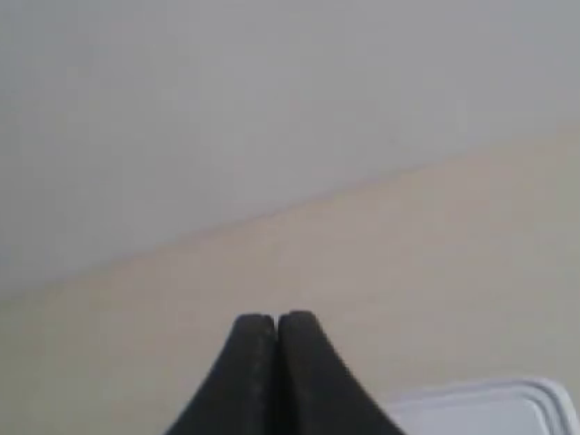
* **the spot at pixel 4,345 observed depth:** 0.822 m
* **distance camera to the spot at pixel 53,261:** 0.875 m
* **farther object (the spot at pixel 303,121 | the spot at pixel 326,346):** The spot at pixel 303,121
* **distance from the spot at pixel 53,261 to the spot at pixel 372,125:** 0.449 m
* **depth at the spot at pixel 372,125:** 0.709 m
